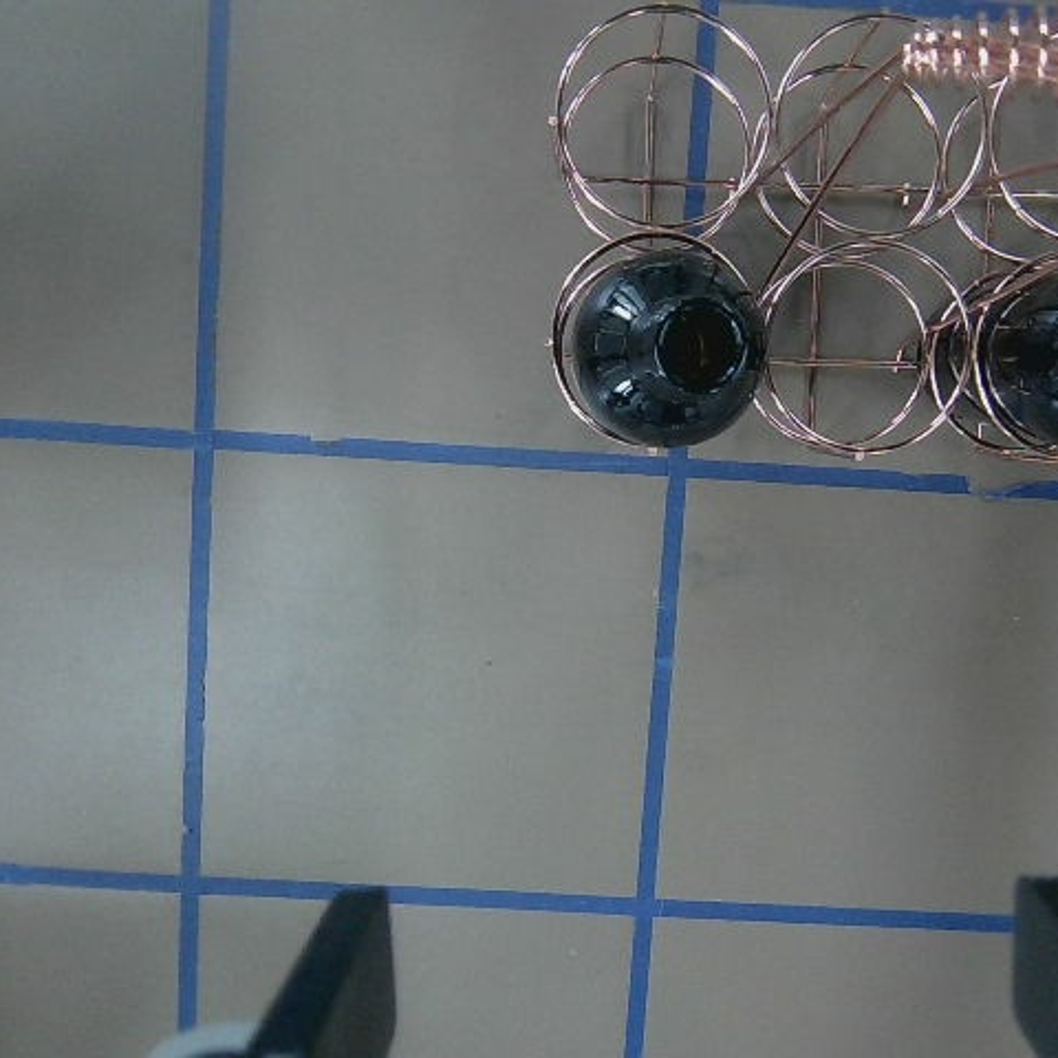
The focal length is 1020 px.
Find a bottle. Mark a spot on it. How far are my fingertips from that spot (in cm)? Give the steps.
Where the fingertips would meet: pixel (697, 905), depth ~ 16.0 cm
Bottle: pixel (671, 336), depth ~ 27.0 cm
Forward = object depth - fingertip depth = 27.0 - 16.0 = 11.0 cm
Right of the fingertips ~ 0.1 cm
Down from the fingertips ~ -10.9 cm
Straight-line distance = sqrt(forward**2 + right**2 + down**2) = sqrt(11.0**2 + 0.1**2 + (-10.9)**2) = 15.5 cm
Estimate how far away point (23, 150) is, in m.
0.50
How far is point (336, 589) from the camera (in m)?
0.53
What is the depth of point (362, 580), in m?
0.53
